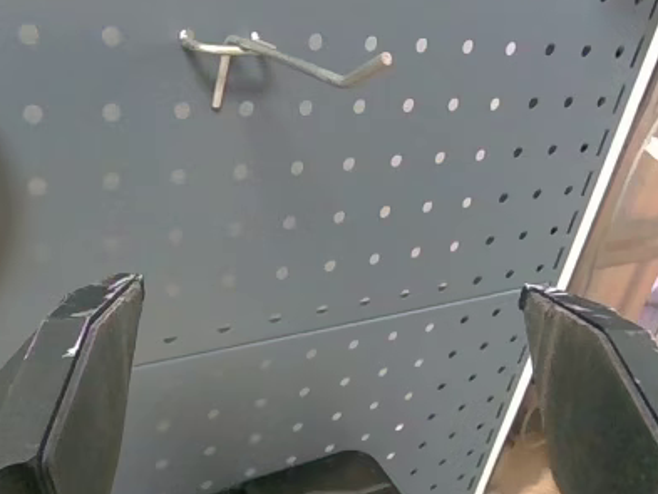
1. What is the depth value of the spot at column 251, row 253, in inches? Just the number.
11.0
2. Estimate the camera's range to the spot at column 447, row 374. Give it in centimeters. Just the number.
38.6
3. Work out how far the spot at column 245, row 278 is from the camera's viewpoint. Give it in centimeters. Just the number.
28.4
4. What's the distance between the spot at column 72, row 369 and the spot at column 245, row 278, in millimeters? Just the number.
196
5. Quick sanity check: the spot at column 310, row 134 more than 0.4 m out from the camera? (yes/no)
No
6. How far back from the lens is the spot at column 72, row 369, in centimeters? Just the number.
8.8
